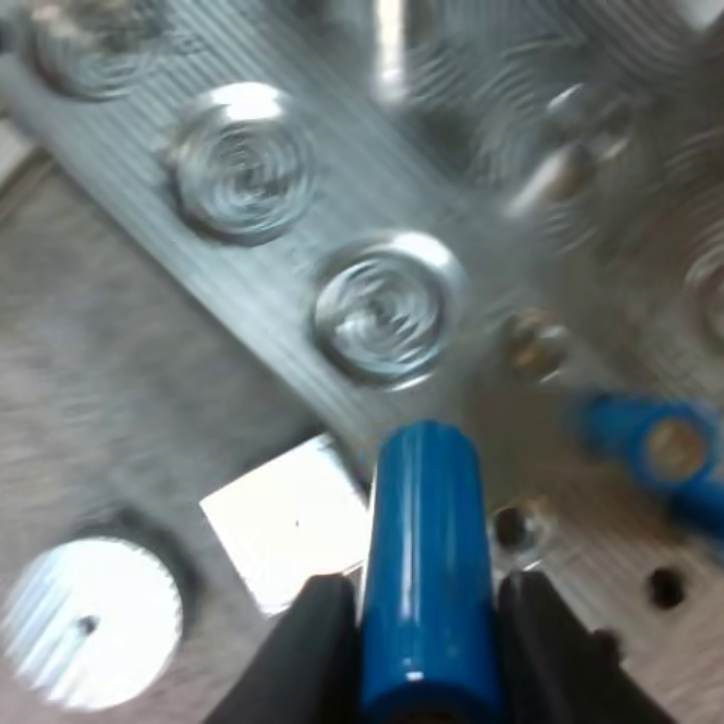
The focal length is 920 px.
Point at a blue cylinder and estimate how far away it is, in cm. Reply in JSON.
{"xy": [430, 655], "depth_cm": 9.5}
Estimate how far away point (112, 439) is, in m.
0.295
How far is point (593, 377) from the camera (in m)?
0.234
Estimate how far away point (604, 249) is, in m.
0.233
